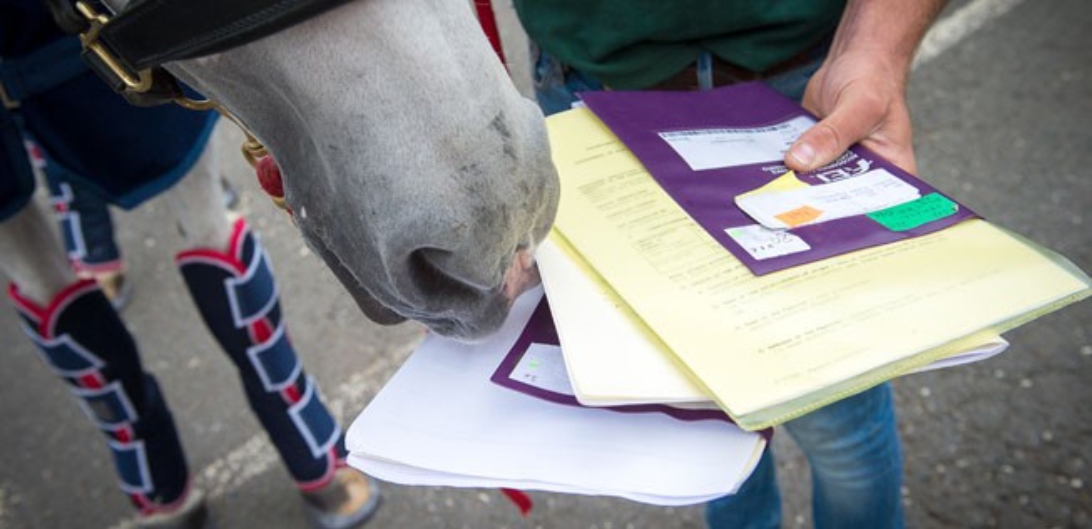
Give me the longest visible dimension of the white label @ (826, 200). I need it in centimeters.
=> Approximately 9.6 cm
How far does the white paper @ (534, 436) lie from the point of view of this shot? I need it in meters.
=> Approximately 0.630 m
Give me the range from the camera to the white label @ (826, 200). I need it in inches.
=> Approximately 27.1 in
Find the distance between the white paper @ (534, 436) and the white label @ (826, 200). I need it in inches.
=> Approximately 8.2 in
